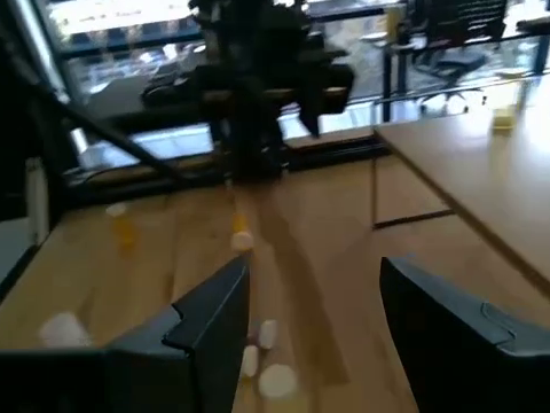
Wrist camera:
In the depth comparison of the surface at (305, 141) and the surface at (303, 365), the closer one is the surface at (303, 365).
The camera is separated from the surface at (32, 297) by 487 mm.
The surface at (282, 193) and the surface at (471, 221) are 394 mm apart.
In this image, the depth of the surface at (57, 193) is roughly 673 mm.
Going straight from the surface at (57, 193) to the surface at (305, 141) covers 499 mm.
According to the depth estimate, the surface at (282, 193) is 646 mm from the camera.
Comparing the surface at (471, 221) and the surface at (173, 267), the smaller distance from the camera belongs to the surface at (471, 221).
